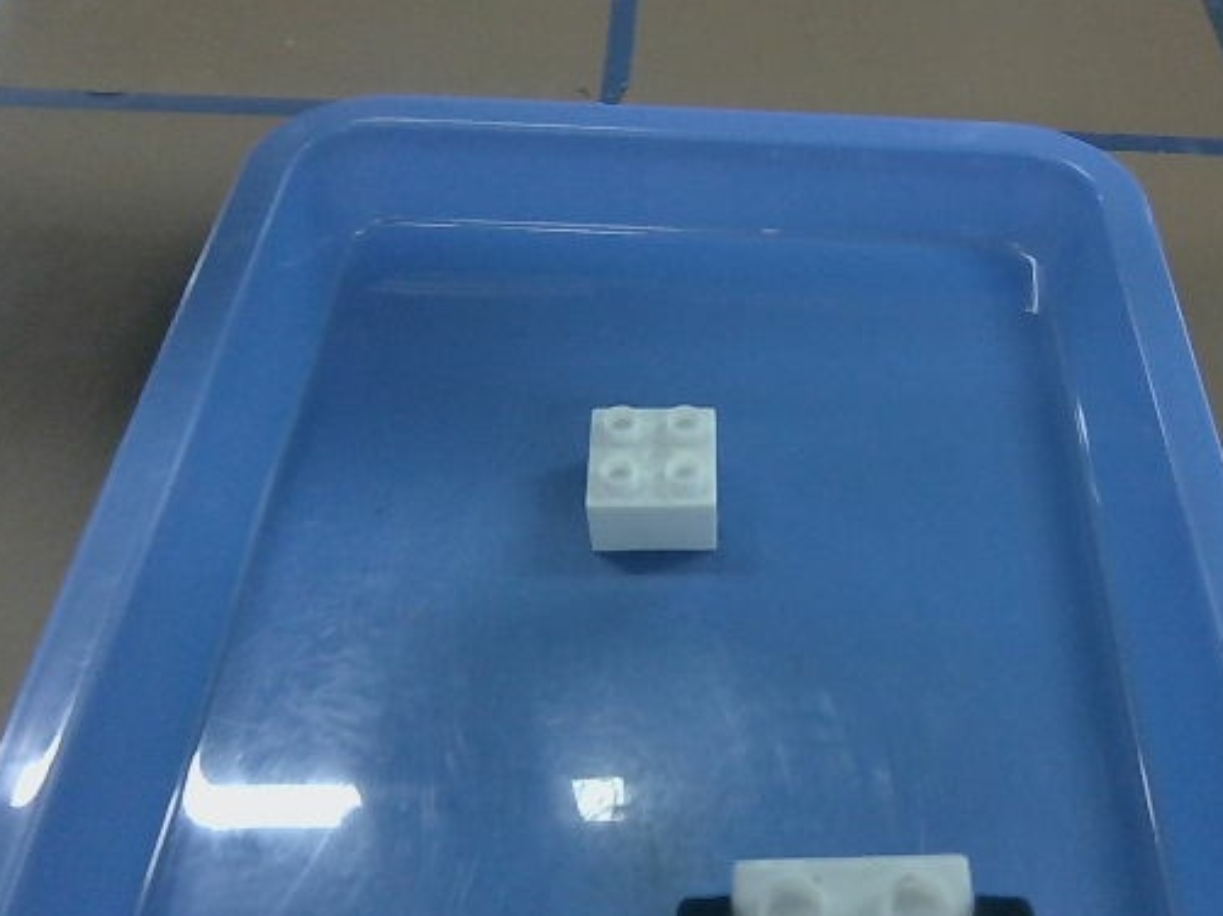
Compute the depth of the tray in camera coordinates. Give it in cm. Digits only. 25.3
How about the block at (654, 456), does it exceed 6 cm across? (yes/no) no
What depth would a depth sensor at the camera report for the block at (654, 456) in cm? Digits only. 28.4
how far the tray at (371, 768) from the block at (654, 456)
Give it in cm. Digits only. 9.9
